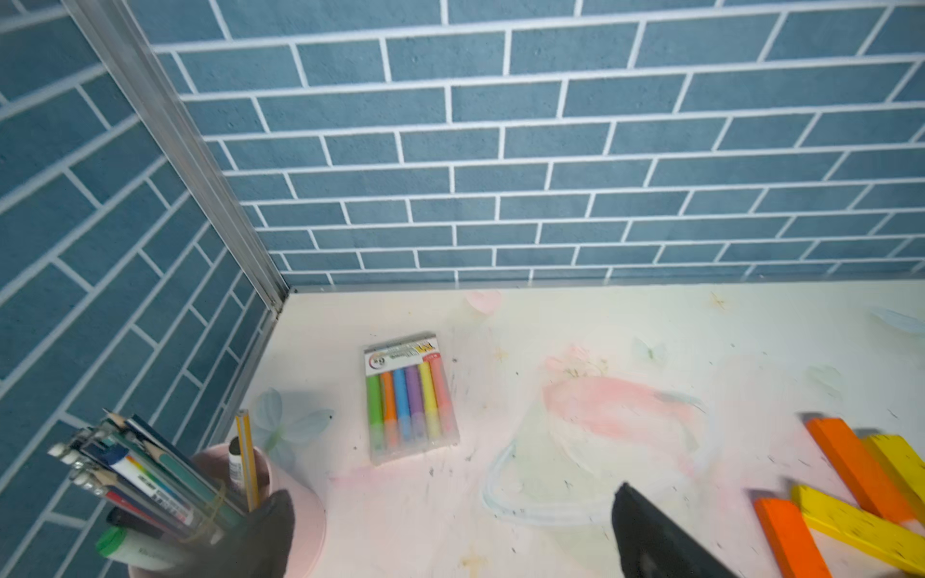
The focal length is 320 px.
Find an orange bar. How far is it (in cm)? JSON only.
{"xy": [804, 555], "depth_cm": 27.7}
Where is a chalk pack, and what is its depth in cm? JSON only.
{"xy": [409, 404], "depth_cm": 38.9}
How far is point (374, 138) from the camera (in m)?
0.394
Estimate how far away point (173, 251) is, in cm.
38.9
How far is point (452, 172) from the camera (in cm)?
42.1
